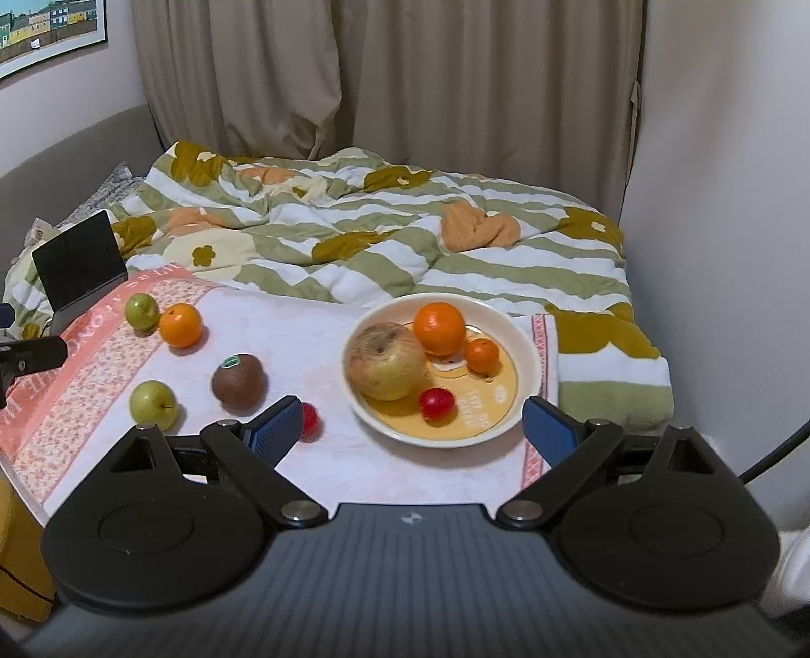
If this photo were flipped top-to-bottom, on which side would the apple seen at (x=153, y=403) appear, right or left?

left

Which side of the frame, right or left, holds the apple?

left

